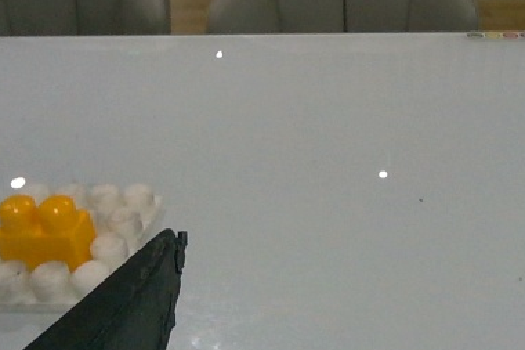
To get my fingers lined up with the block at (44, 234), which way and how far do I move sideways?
Left 23.4 cm.
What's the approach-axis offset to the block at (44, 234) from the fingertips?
Roughly 23.6 cm.
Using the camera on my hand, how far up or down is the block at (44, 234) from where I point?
Down 21.8 cm.
